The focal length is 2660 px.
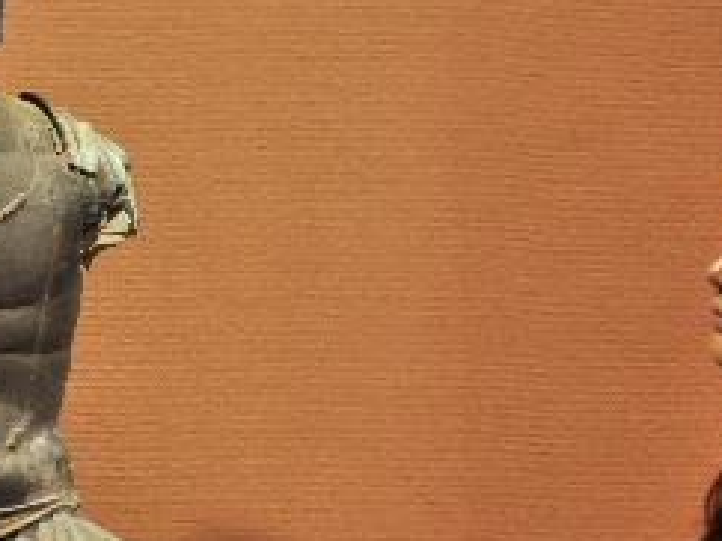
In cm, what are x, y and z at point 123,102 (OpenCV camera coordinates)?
(-38, -27, 423)

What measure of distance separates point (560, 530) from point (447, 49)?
78 cm

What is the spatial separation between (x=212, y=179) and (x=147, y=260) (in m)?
0.17

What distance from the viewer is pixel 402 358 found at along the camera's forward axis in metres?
4.24

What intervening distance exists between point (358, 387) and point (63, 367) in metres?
0.81

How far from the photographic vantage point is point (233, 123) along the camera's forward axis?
13.9 ft

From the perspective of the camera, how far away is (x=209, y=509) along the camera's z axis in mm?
4242

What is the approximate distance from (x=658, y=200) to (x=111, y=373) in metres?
0.91

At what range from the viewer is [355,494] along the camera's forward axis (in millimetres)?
4235

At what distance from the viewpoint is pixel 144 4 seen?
4.24m

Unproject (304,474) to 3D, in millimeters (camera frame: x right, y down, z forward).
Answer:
(-90, 325, 4239)

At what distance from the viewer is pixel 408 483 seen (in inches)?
167

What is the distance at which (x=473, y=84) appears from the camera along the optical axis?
14.0 feet

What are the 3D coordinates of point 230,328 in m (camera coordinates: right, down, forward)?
(-0.21, 0.09, 4.24)

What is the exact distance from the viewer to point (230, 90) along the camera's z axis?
4.25 meters

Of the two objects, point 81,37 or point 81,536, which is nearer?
point 81,536

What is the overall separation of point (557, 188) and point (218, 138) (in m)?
0.54

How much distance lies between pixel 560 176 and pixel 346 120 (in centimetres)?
35

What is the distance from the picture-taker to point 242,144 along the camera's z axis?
4252mm

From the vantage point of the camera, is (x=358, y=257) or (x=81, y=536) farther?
(x=358, y=257)
